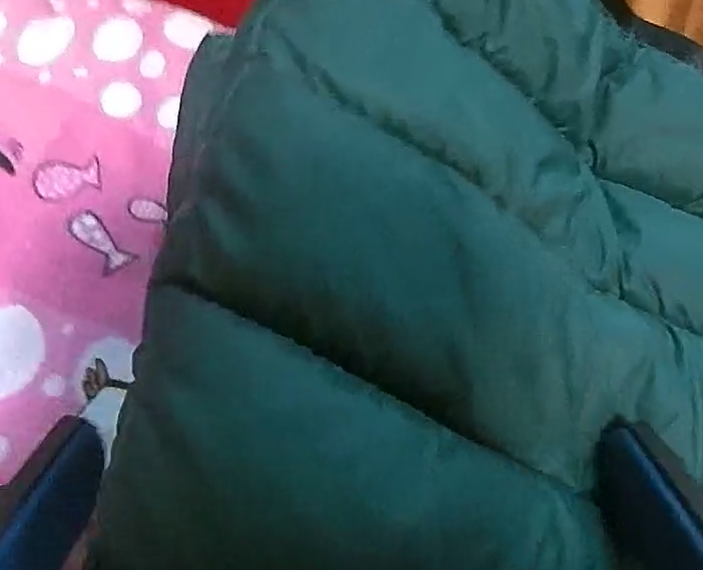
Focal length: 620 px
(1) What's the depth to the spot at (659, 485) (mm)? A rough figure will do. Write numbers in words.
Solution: eighty-nine millimetres
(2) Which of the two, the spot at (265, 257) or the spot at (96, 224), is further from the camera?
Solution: the spot at (96, 224)
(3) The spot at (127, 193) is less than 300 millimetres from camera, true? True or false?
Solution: true
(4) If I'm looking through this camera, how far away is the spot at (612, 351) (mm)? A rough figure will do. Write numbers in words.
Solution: one hundred ten millimetres
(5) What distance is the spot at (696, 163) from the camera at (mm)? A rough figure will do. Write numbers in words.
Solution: one hundred forty millimetres
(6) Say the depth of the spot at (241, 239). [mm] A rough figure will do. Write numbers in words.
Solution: ninety-one millimetres
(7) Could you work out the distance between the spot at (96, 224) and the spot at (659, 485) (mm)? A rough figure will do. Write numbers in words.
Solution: one hundred forty-nine millimetres
